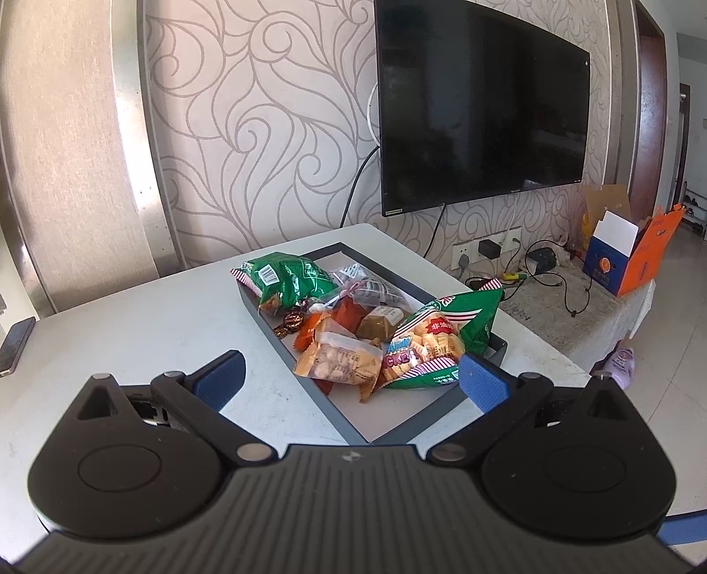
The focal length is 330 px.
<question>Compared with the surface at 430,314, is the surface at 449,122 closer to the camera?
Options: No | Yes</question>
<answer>No</answer>
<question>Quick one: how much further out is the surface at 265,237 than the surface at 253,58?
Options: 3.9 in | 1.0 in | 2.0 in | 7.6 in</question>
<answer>7.6 in</answer>
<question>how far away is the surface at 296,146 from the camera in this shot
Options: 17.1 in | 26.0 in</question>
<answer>26.0 in</answer>
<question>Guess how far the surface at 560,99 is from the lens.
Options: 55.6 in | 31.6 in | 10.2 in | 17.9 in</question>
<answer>31.6 in</answer>
